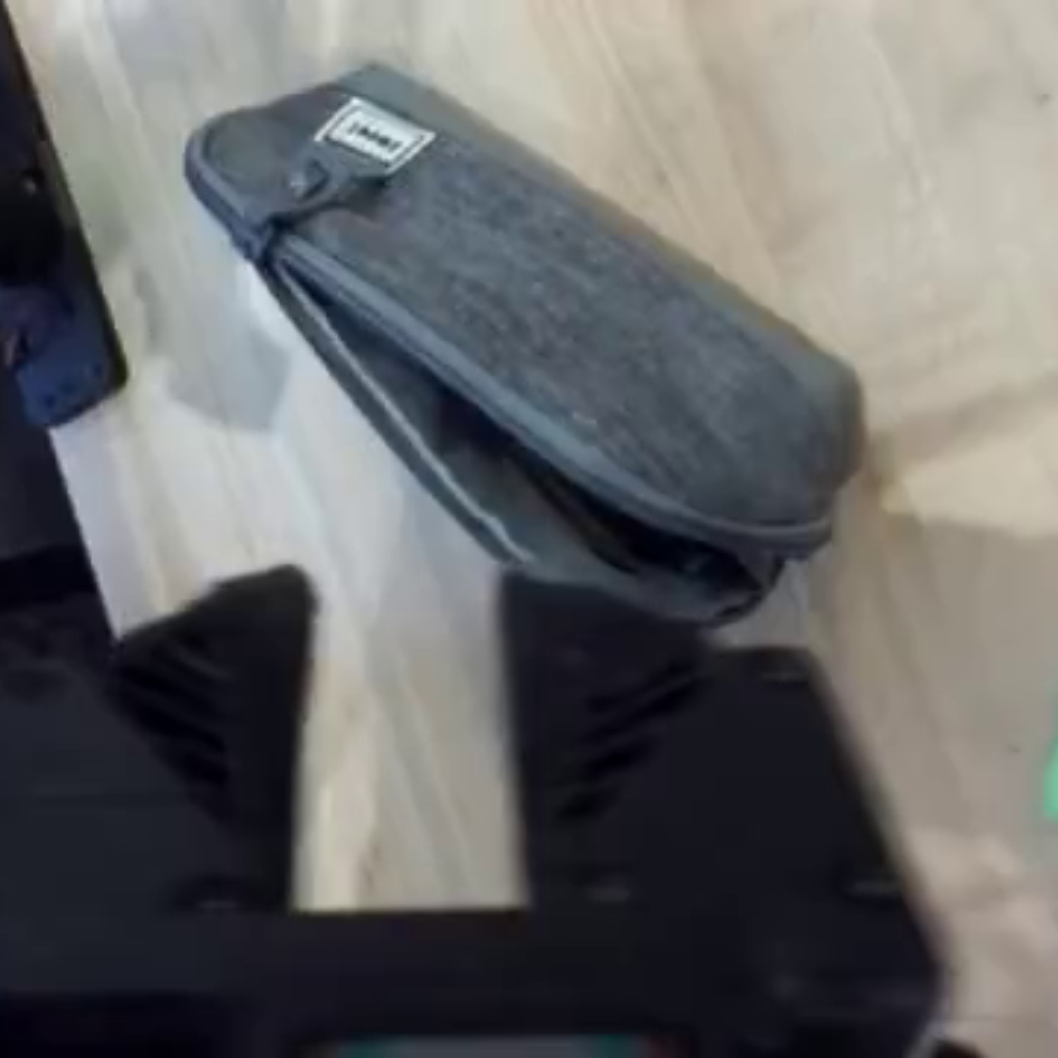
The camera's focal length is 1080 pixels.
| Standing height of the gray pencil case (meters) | 0.099 |
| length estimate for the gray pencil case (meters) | 0.220 |
